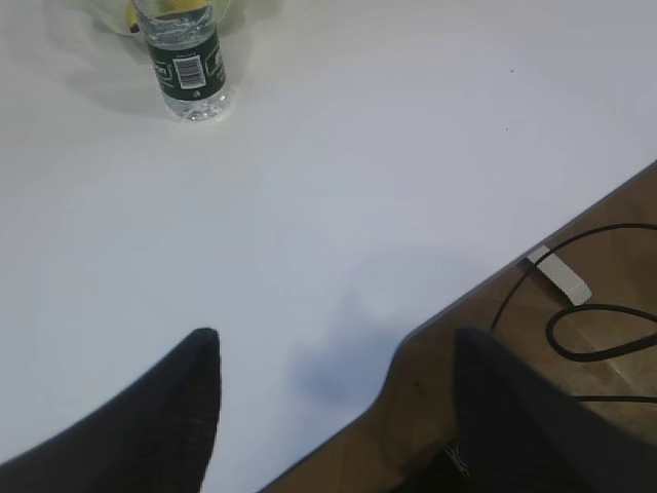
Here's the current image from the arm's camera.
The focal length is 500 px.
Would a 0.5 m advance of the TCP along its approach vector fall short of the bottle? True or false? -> False.
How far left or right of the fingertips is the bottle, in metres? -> Left by 0.119 m.
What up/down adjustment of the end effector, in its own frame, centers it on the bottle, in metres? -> Up by 0.077 m.
